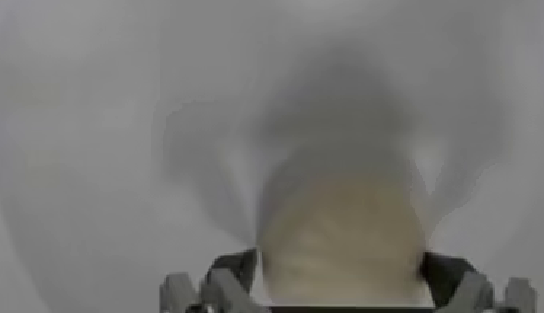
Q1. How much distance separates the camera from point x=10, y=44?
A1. About 8.7 in

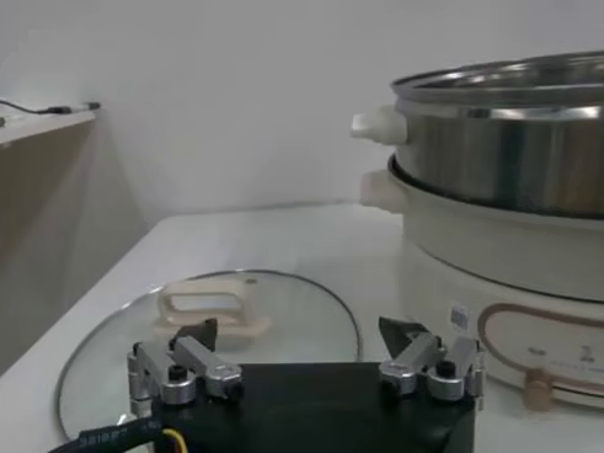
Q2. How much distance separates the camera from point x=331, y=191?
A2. About 28.3 in

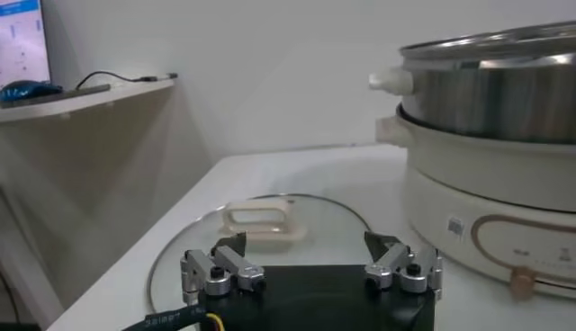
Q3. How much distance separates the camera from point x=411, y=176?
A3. About 13.6 in

